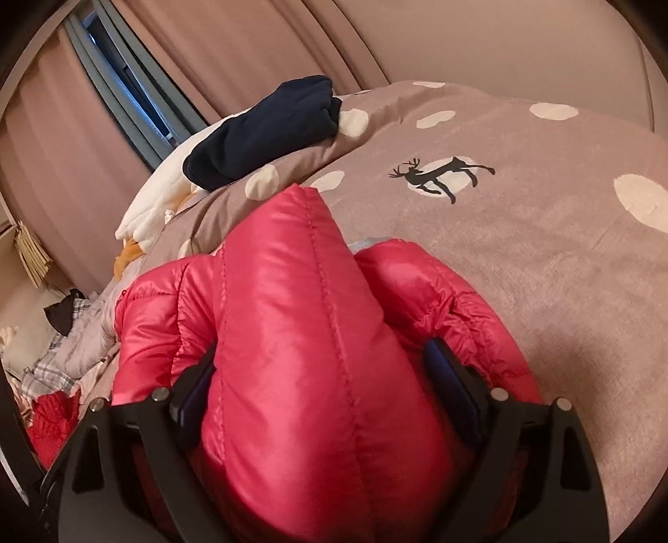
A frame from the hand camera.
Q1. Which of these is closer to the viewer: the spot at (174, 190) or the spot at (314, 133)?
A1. the spot at (314, 133)

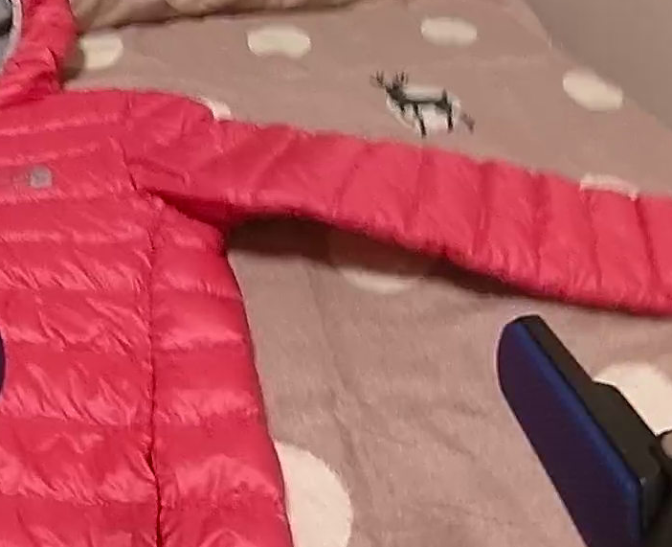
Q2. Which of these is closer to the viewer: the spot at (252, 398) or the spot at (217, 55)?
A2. the spot at (252, 398)

